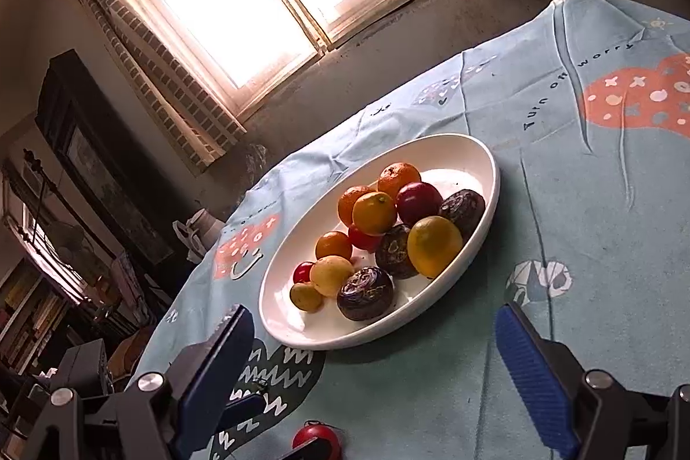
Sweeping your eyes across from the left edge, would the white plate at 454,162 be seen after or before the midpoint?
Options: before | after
after
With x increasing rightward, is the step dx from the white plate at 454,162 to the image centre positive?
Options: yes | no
no
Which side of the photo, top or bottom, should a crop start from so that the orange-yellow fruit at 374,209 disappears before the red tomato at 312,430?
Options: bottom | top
top
